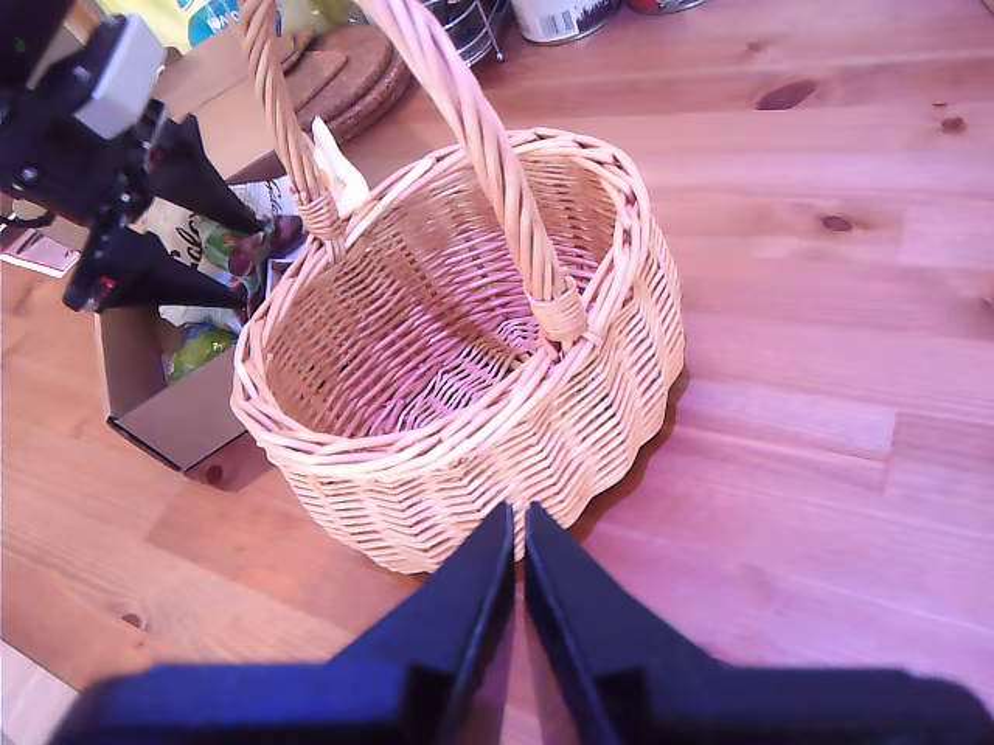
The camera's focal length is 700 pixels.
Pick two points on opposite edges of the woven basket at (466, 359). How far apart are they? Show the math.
Physical size ~ 20.0 cm
Opposite edges: (278, 283), (679, 294)
Apparent size = sqrt((679 - 278)**2 + (294 - 283)**2) = 401 px
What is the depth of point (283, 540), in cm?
41.3
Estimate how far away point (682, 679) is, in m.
0.056
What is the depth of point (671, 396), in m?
0.379
